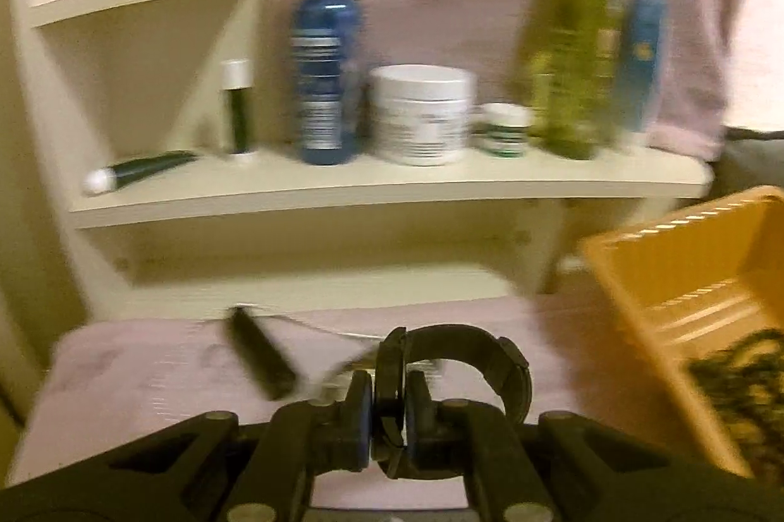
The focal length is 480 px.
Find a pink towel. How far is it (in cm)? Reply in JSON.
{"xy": [150, 372], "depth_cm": 25.6}
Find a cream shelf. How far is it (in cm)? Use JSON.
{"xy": [391, 189], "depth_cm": 27.2}
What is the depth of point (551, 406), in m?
0.249
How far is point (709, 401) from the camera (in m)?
0.223
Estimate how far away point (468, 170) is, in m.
0.290
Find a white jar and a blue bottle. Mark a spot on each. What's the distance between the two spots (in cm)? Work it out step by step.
White jar: at (422, 116), depth ~ 27.1 cm
Blue bottle: at (324, 56), depth ~ 25.0 cm
Offset in the image plane ~ 6.4 cm
Depth offset = 27.1 - 25.0 = 2.1 cm
Distance = sqrt(offset in the image plane**2 + depth offset**2) = sqrt(6.4**2 + 2.1**2) = 6.7 cm
